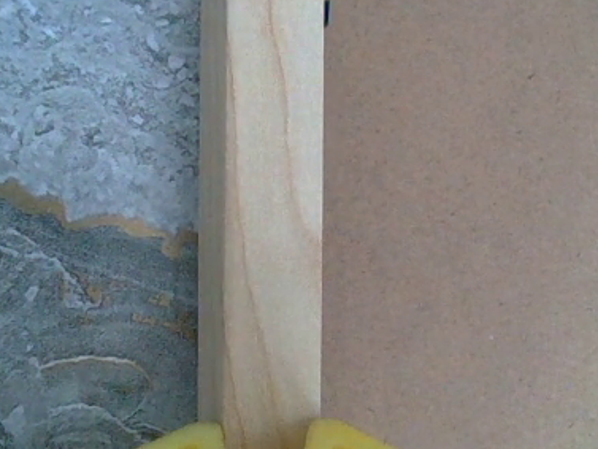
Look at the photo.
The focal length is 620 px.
For this image, is the camera closer to point [408, 16] or not, when compared with point [23, 289]?
(A) Yes (B) No
Answer: B
Tell me the distance from the camera to point [332, 113].
(A) 18.6 centimeters (B) 10.6 centimeters
Answer: B
Find the depth of point [138, 314].
(A) 4.8 centimeters (B) 9.6 centimeters (C) 19.2 centimeters
Answer: B
For this image, determine the depth of point [37, 378].
(A) 4.5 centimeters (B) 17.8 centimeters (C) 2.2 centimeters (D) 8.9 centimeters
Answer: D
